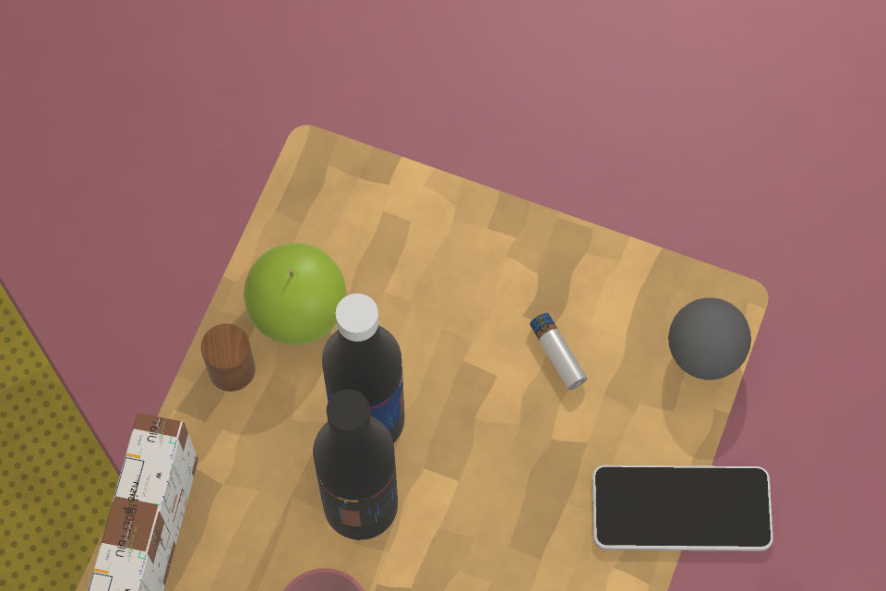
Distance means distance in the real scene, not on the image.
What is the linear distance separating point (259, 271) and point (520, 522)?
290 mm

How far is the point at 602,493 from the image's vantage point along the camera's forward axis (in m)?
1.55

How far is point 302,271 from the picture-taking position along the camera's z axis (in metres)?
1.55

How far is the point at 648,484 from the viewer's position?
1.55 metres

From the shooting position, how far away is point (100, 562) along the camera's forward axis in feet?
4.71

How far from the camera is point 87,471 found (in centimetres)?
251.6

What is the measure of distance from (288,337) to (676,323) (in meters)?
0.31

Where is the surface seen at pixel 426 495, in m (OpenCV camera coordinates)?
(-0.013, 0.161, 1.555)

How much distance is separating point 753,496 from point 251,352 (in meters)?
0.42

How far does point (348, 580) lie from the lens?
1432mm

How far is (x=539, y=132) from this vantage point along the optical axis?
5.513 ft

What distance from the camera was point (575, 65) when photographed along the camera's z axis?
1706 mm

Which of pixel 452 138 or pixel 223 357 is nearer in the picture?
pixel 223 357

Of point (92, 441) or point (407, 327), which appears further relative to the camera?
point (92, 441)

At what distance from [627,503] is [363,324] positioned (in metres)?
0.31

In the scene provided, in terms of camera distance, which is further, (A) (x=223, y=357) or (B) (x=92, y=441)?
(B) (x=92, y=441)

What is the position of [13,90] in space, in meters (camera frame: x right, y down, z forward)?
(-0.376, -0.179, 1.695)

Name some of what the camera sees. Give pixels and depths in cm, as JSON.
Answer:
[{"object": "battery", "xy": [558, 351], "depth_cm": 158.3}, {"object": "cylinder", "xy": [228, 357], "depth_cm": 154.2}]
